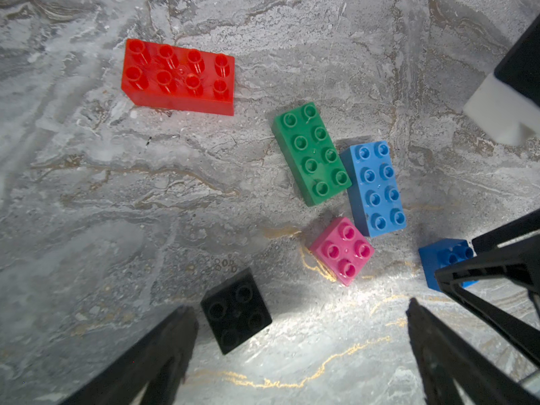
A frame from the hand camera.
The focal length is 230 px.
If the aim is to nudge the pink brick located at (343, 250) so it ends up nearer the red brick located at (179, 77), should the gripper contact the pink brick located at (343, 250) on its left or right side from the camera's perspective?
Right.
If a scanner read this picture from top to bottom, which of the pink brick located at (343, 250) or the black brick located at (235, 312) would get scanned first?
The pink brick.
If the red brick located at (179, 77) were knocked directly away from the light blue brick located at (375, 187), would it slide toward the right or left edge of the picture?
Left.
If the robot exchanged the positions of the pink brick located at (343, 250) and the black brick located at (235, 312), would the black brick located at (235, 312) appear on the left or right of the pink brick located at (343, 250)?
Right.
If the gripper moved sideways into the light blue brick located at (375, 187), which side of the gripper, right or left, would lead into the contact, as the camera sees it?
Right.
